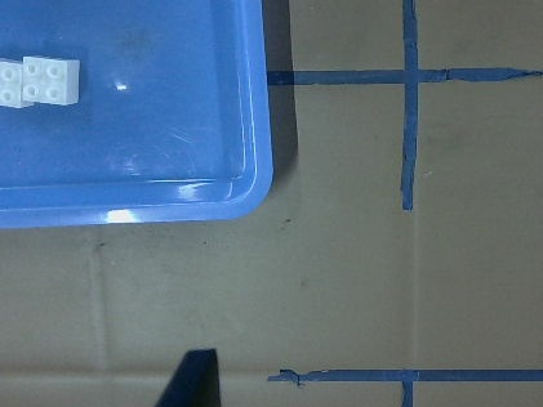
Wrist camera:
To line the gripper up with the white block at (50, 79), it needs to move 22.8 cm left.
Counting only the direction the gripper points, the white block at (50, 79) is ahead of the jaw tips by 27.6 cm.
